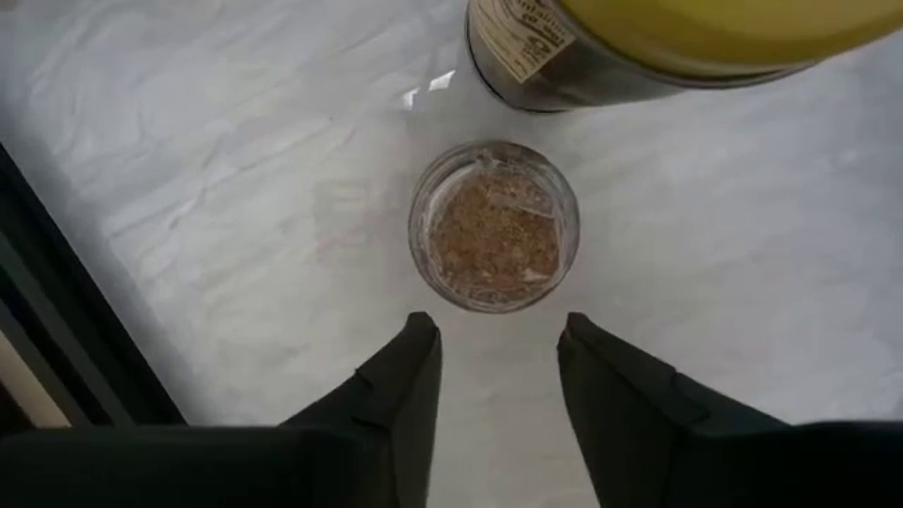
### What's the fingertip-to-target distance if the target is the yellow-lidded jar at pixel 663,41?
Roughly 79 mm.

